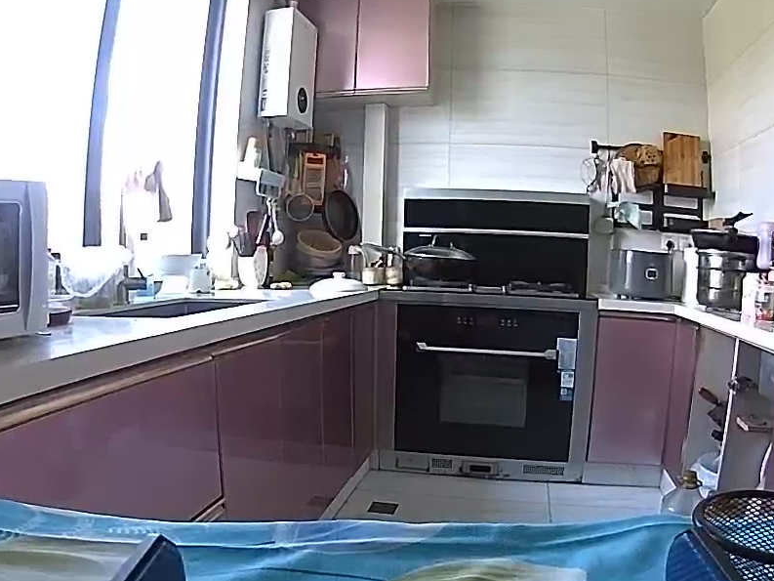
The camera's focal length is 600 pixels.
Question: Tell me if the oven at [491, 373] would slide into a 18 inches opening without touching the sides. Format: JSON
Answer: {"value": false}

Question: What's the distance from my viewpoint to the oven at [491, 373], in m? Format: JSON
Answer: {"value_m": 2.484}

